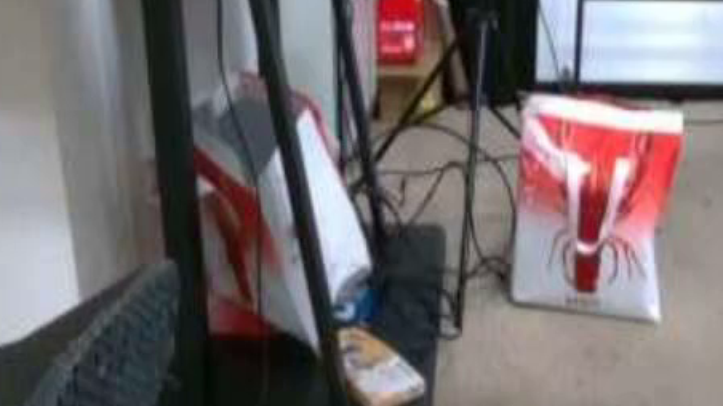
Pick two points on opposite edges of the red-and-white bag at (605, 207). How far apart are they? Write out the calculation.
True size: about 26.1 cm
Edges: (519, 196), (662, 215)
Apparent size = sqrt((662 - 519)^2 + (215 - 196)^2) = 144 px
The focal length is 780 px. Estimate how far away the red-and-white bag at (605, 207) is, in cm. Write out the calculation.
Depth = focal length * true size / apparent size = 780 * 26.1 / 144 = 141.4 cm
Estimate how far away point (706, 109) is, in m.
2.668
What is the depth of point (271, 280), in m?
1.132
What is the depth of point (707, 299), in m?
1.555
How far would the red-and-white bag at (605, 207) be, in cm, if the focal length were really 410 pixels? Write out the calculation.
Depth = focal length * true size / apparent size = 410 * 26.1 / 144 = 74.3 cm
